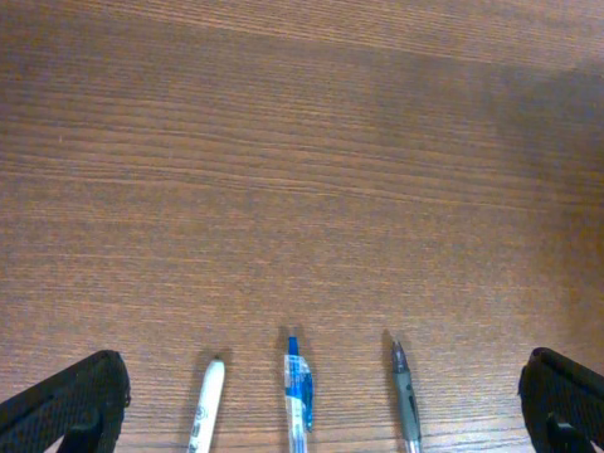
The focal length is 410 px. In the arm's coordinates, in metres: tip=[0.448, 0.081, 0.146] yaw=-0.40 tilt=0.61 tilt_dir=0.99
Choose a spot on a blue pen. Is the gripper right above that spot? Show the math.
Blue pen: pixel (297, 370)
Going straight down, the gripper lands at: (296, 319)
Error right in the image ≈ 0.001 m
Error up in the image ≈ -0.029 m
Image right, in the arm's axes = (cos(yaw), sin(yaw)) = (cos(-0.40), sin(-0.40)) = (0.921, -0.389)
Image up, in the arm's axes = (-sin(yaw), cos(yaw)) = (0.389, 0.921)
Move = error right · image right + error up · image up = 0.001 · (0.921, -0.389) + (-0.029) · (0.389, 0.921) = (-0.010, -0.027) m
Target = tip + move = (0.448, 0.081) + (-0.010, -0.027) = (0.438, 0.054) m
Length of the move = √((-0.010)² + (-0.027)²) = 0.029 m
Lined up (within 0.02 m)? 0.029 ≥ 0.02, so no
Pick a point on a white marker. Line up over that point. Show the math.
White marker: pixel (213, 376)
Going straight down, the gripper lands at: (296, 319)
Error right in the image ≈ -0.047 m
Error up in the image ≈ -0.032 m
Image right, in the arm's axes = (cos(yaw), sin(yaw)) = (cos(-0.40), sin(-0.40)) = (0.921, -0.389)
Image up, in the arm's axes = (-sin(yaw), cos(yaw)) = (0.389, 0.921)
Move = error right · image right + error up · image up = -0.047 · (0.921, -0.389) + (-0.032) · (0.389, 0.921) = (-0.056, -0.011) m
Target = tip + move = (0.448, 0.081) + (-0.056, -0.011) = (0.392, 0.070) m
Length of the move = √((-0.056)² + (-0.011)²) = 0.057 m
Lined up before moving (within 0.02 m)? 0.057 ≥ 0.02, so no
